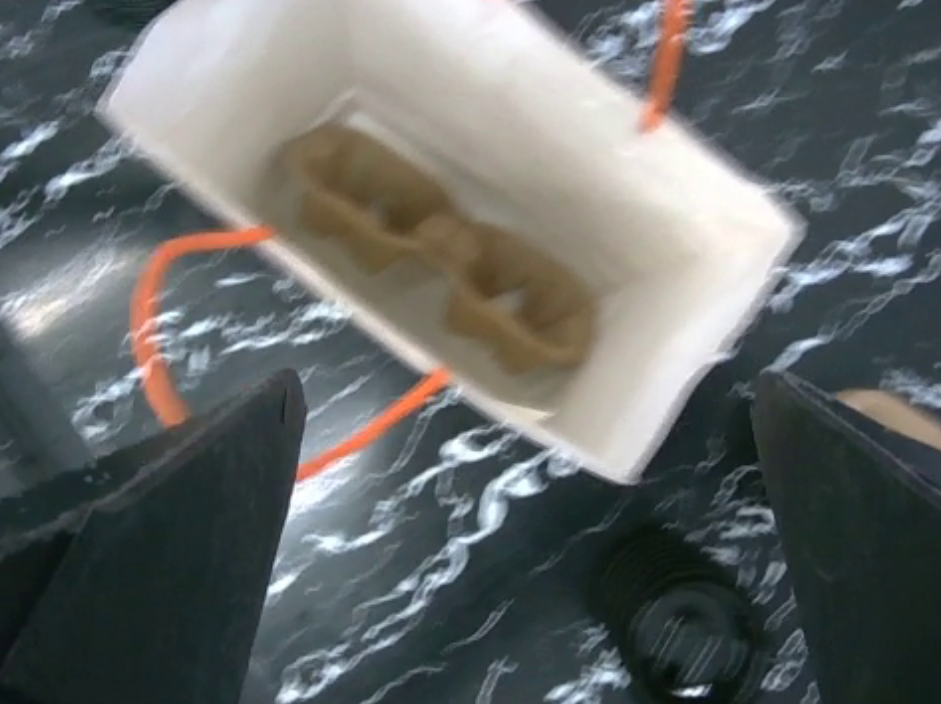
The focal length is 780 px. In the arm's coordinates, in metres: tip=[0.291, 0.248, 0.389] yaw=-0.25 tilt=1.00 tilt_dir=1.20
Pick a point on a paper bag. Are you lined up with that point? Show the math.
Paper bag: pixel (677, 303)
Spot straight below the gripper: (433, 376)
Offset right in the image ~ 0.098 m
Offset up in the image ~ 0.031 m
Image right, in the arm's axes = (cos(yaw), sin(yaw)) = (cos(-0.25), sin(-0.25)) = (0.969, -0.247)
Image up, in the arm's axes = (-sin(yaw), cos(yaw)) = (0.247, 0.969)
Move = offset right * image right + offset up * image up = 0.098 * (0.969, -0.247) + 0.031 * (0.247, 0.969) = (0.103, 0.006) m
New position = tip + move = (0.291, 0.248) + (0.103, 0.006) = (0.394, 0.254) m
Length of the move = sqrt(0.103**2 + 0.006**2) = 0.103 m
Lined up (within 0.02 m)? 0.103 >= 0.02, so no
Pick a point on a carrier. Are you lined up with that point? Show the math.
Carrier: pixel (438, 261)
Spot straight below the gripper: (433, 376)
Offset right in the image ~ -0.001 m
Offset up in the image ~ 0.067 m
Image right, in the arm's axes = (cos(yaw), sin(yaw)) = (cos(-0.25), sin(-0.25)) = (0.969, -0.247)
Image up, in the arm's axes = (-sin(yaw), cos(yaw)) = (0.247, 0.969)
Move = offset right * image right + offset up * image up = -0.001 * (0.969, -0.247) + 0.067 * (0.247, 0.969) = (0.016, 0.065) m
New position = tip + move = (0.291, 0.248) + (0.016, 0.065) = (0.307, 0.313) m
Length of the move = sqrt(0.016**2 + 0.065**2) = 0.067 m
Lined up (within 0.02 m)? 0.067 >= 0.02, so no
